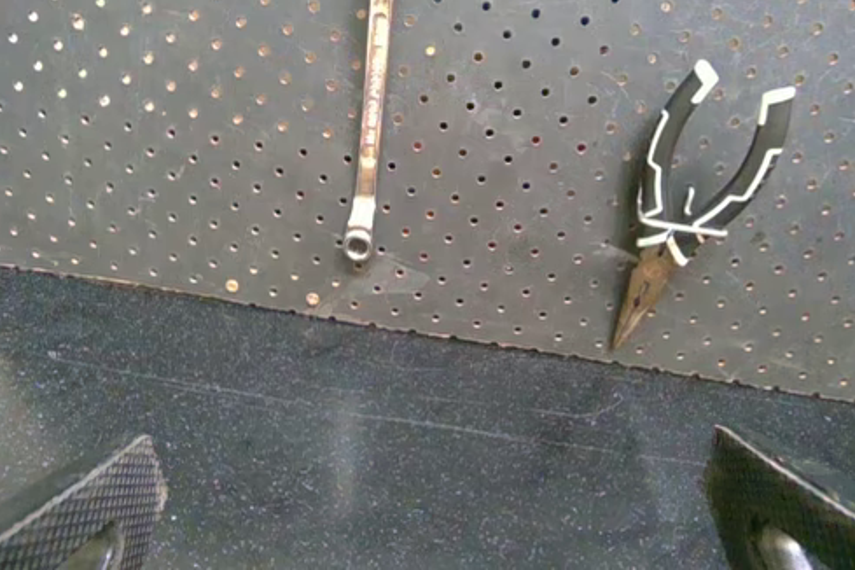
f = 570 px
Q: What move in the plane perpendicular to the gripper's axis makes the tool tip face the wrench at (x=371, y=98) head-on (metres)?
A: 0.042m left and 0.013m up should do it.
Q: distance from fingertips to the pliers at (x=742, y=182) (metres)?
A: Estimated at 0.247m.
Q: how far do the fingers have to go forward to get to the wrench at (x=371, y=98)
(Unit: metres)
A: Approximately 0.242m.
